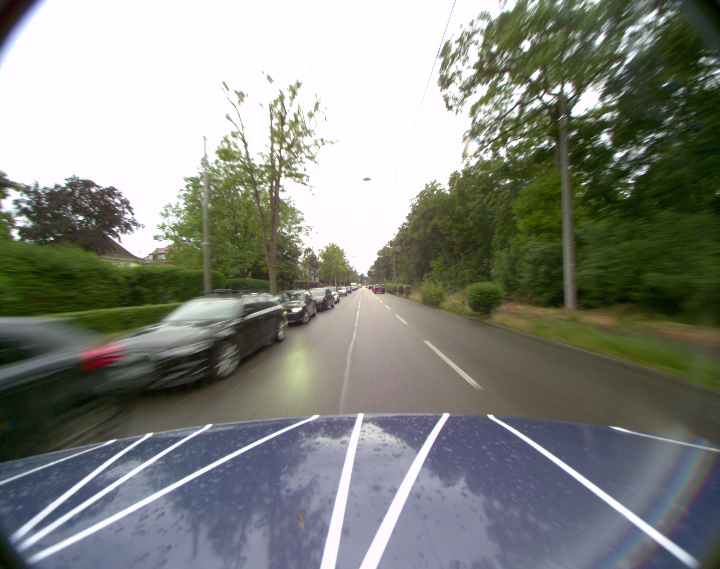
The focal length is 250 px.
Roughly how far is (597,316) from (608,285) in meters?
1.43

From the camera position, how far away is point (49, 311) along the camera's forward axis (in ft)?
35.0

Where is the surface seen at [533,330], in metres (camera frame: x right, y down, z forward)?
(5.50, 1.38, 8.08)

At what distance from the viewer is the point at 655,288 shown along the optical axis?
889 centimetres

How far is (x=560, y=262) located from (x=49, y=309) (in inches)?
993

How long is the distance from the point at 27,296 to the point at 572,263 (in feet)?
76.6

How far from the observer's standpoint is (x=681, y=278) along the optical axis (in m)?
8.89

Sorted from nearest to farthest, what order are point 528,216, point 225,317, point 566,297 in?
point 225,317 < point 566,297 < point 528,216

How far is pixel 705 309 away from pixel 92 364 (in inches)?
669

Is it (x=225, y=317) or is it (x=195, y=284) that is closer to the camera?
(x=225, y=317)

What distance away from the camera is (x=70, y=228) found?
3424 cm

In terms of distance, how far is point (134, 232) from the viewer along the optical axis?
40836mm

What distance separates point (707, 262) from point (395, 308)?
1250 centimetres

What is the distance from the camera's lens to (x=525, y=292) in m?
17.1

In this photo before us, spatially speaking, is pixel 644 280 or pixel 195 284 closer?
pixel 644 280

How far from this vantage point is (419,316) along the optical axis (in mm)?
12926

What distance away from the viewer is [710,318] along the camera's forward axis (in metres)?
9.21

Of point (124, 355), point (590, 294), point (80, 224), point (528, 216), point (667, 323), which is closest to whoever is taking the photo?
point (124, 355)

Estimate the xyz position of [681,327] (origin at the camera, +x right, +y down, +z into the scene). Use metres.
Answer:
(10.54, 1.31, 8.32)

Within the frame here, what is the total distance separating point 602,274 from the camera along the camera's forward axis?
11020 mm

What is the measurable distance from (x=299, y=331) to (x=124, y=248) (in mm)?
57353

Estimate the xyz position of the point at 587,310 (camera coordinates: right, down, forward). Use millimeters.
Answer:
(12254, 1272, 13685)
